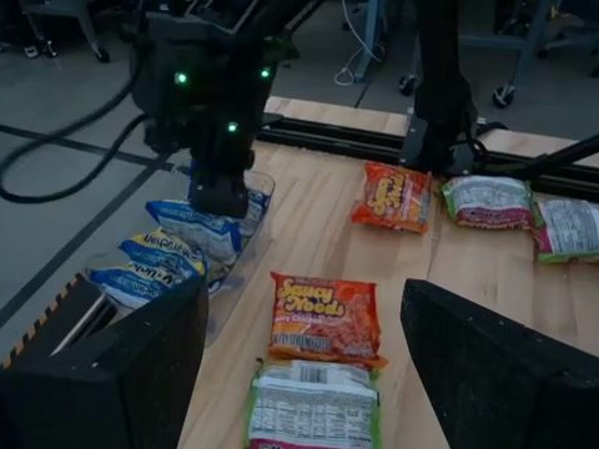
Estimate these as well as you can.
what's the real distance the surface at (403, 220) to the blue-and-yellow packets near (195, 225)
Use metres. about 0.32 metres
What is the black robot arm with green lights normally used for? Picking up and moving things
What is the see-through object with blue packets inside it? It is a clear plastic bin.
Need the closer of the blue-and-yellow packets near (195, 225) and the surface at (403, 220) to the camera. the blue-and-yellow packets near (195, 225)
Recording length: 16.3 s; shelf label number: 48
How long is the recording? 16.3 s
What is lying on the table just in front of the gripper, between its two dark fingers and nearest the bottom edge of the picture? A green-edged food packet
